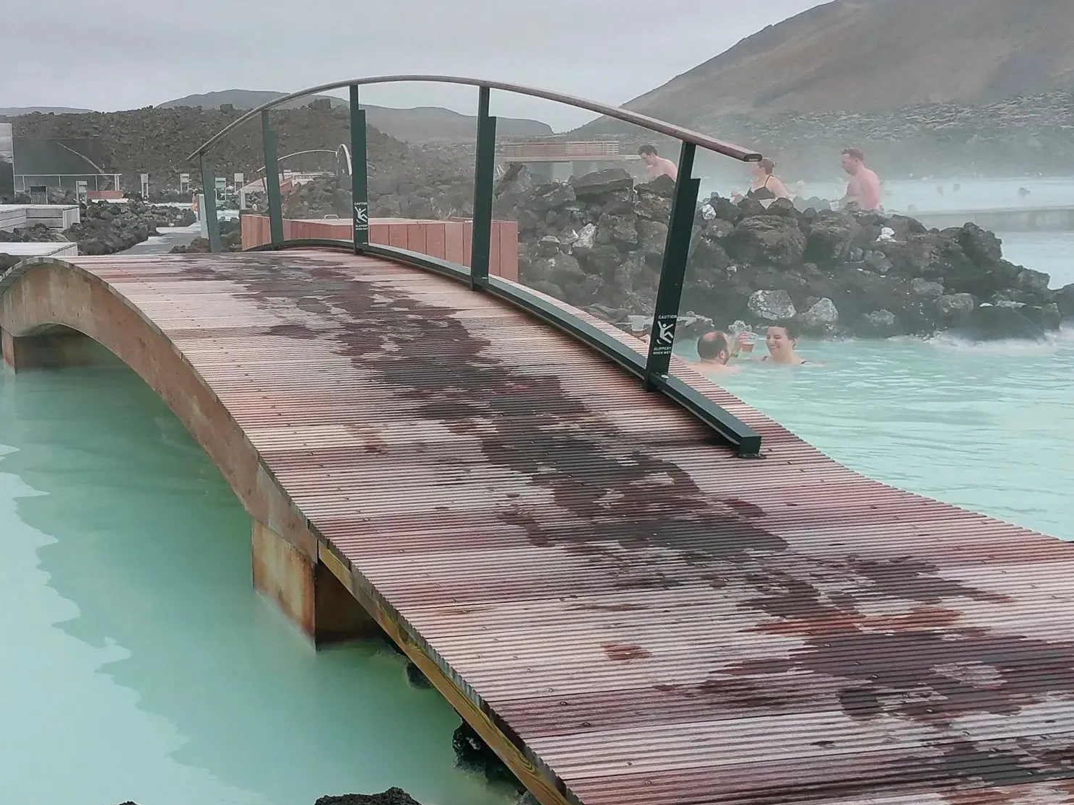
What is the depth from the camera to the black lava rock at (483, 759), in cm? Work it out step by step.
Edge pixels: (460, 723), (520, 789)
Actual size parallel to the image plane ≈ 16.8 cm
Apparent size = sqrt((520 - 460)^2 + (789 - 723)^2) = 89 px
Focal length ≈ 1410 px
Distance = focal length * actual size / apparent size = 1410 * 16.8 / 89 = 266.2 cm
